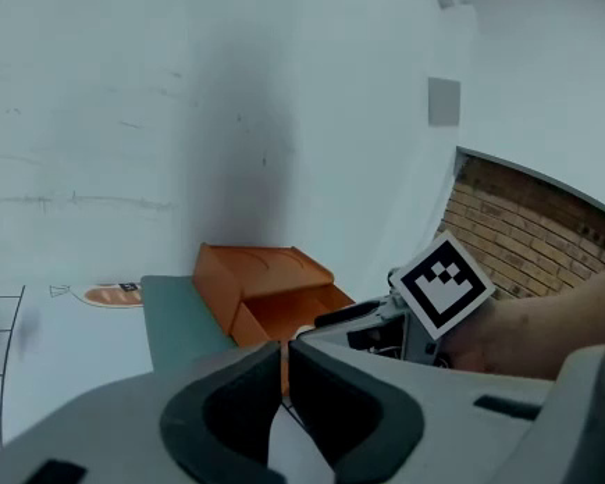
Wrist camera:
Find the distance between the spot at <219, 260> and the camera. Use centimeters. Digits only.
31.0
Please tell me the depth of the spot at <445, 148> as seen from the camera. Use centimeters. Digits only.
86.8
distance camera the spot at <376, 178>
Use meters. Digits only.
0.737
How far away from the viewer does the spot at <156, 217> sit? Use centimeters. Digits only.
29.9
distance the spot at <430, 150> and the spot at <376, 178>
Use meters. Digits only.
0.447
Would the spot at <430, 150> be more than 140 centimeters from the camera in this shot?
no
